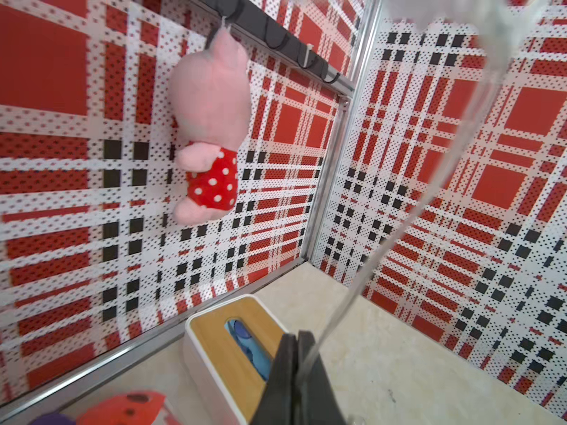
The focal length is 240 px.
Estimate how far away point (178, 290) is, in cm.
45.1
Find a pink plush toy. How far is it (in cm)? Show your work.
Pixel: (210, 81)
Edges: (179, 126), (249, 123)
Size in the image = √((249 - 179)² + (126 - 123)²) = 70 px
Physical size ≈ 7.5 cm
Distance = focal length × physical size / size in the image = 240 × 7.5 / 70 = 25.7 cm
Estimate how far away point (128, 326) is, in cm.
38.6
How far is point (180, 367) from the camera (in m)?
0.348
